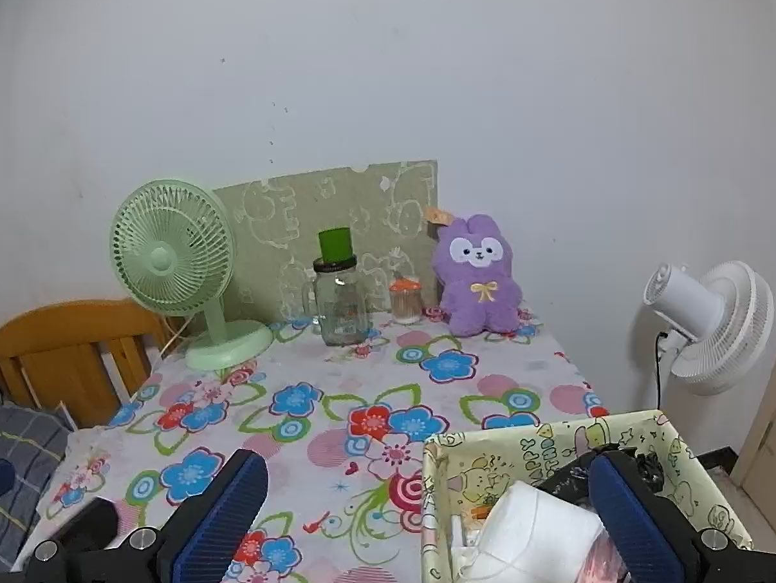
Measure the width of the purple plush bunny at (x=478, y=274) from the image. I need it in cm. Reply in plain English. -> The breadth of the purple plush bunny at (x=478, y=274) is about 11.7cm.
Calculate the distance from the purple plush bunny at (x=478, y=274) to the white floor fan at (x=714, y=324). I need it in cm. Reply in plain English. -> Taking depth into account, the purple plush bunny at (x=478, y=274) and the white floor fan at (x=714, y=324) are 47.7cm apart.
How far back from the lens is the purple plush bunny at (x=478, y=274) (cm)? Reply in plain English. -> From the viewpoint of this photo, the purple plush bunny at (x=478, y=274) is 63.6cm away.
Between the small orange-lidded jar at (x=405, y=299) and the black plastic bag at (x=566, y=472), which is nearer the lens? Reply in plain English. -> Out of the black plastic bag at (x=566, y=472) and the small orange-lidded jar at (x=405, y=299), closest to the camera is the black plastic bag.
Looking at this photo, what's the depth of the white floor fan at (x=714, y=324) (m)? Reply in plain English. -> Along the camera's viewing axis, the white floor fan at (x=714, y=324) is 0.619m out.
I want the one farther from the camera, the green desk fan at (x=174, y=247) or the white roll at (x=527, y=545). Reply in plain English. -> As for the green desk fan at (x=174, y=247) and the white roll at (x=527, y=545), the farther away is the green desk fan.
